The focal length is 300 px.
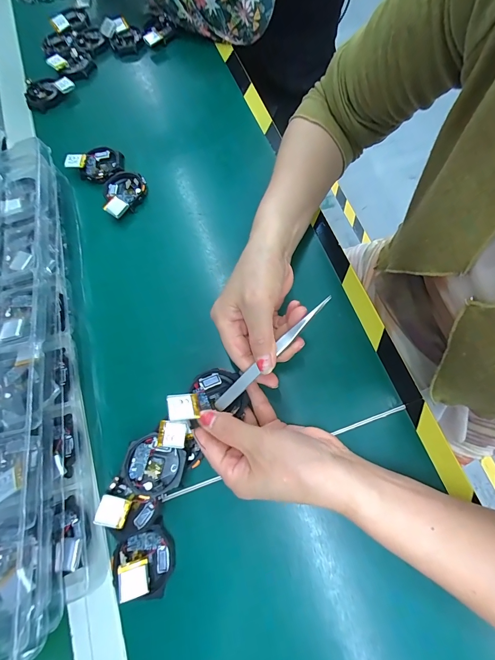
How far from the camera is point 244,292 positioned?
233mm

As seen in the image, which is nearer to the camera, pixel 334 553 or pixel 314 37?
pixel 334 553

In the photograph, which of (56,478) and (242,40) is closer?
(56,478)

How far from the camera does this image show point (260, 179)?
36.5 cm

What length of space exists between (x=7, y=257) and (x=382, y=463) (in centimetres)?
41.9

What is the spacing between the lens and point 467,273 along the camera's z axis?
0.722 feet

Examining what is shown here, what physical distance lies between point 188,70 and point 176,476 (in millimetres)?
537

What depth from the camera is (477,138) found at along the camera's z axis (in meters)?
0.19

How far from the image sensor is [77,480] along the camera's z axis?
263mm

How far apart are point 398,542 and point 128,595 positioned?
199mm

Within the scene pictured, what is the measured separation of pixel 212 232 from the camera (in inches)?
13.58

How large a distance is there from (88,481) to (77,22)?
0.64m

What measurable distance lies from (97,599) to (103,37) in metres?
0.68

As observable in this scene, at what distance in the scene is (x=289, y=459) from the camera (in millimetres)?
201

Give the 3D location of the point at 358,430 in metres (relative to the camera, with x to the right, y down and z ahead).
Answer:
(0.098, 0.088, 0.264)

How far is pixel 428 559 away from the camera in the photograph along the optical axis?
189 millimetres

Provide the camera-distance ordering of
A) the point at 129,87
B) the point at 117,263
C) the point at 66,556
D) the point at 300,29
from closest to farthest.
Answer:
the point at 66,556, the point at 117,263, the point at 129,87, the point at 300,29

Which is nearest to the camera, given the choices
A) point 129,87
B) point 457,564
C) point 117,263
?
point 457,564

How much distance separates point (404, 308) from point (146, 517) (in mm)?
359

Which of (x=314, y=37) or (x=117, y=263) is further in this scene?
(x=314, y=37)

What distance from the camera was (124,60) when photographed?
441 mm

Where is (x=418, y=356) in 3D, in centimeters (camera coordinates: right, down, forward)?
(21.2, 3.3, 37.3)

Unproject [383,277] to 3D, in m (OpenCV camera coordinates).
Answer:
(0.188, -0.073, 0.416)
